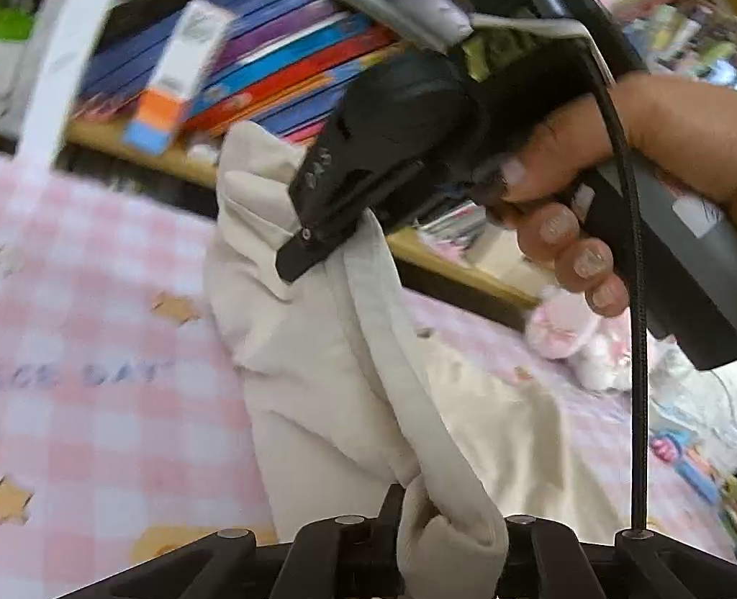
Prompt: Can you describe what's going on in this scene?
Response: A person's hand is holding a black gripper device that pinches a cream-coloured cloth, and a second black gripper holds the same cloth at the bottom of the view. The cloth is lifted over a pink and white checked surface. Behind it is a shelf with a row of colourful books or folders, and assorted soft-looking items sit off to the right.

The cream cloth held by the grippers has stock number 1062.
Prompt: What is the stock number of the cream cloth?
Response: 1062

Prompt: By how much does the camera's distance to the spot at <696, 448> exceed its distance to the pink checked cloth at <44, 331>?
Response: 39.9 cm

Prompt: In terms of distance from the camera, does the spot at <29, 283> exceed the point at <577, 331>? (yes/no)
Response: no

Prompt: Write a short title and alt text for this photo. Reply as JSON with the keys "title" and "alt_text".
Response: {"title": "Gripping a Cream Cloth", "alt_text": "A hand holds a black gripper device that pinches a cream cloth above a pink and white checked surface, while another black gripper holds the cloth at the bottom of the view."}

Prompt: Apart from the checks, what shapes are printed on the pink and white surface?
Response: Yellow-orange stars

